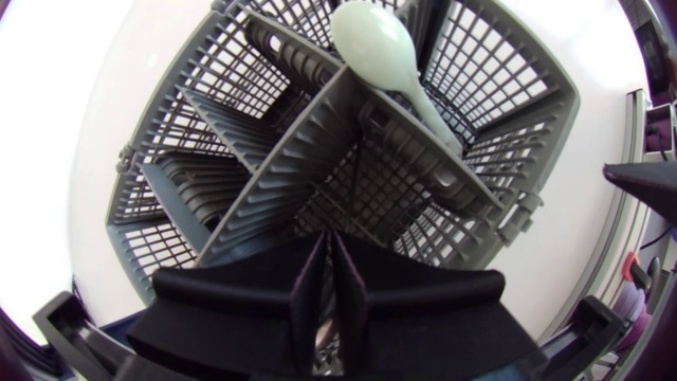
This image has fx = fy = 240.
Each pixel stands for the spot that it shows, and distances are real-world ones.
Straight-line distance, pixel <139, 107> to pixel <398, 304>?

Just about 360 millimeters.

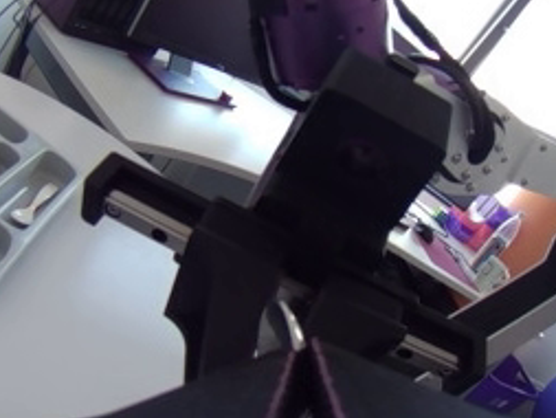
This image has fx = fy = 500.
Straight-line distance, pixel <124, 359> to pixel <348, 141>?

Just about 403 millimeters.

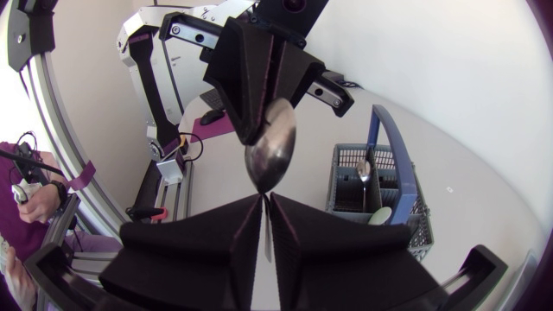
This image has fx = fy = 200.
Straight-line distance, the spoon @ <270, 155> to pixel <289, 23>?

Just about 118 millimeters.

